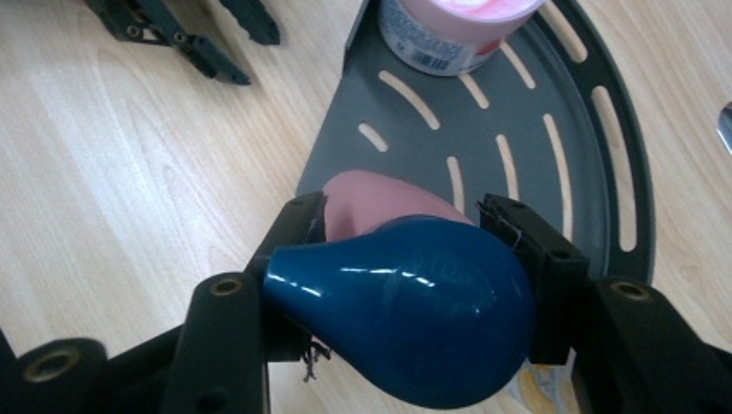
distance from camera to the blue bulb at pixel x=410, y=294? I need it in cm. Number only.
7.0

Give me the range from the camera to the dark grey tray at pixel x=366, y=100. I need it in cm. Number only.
25.7

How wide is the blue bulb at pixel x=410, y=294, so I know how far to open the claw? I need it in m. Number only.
0.041

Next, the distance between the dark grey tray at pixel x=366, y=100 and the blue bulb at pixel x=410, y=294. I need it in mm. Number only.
207

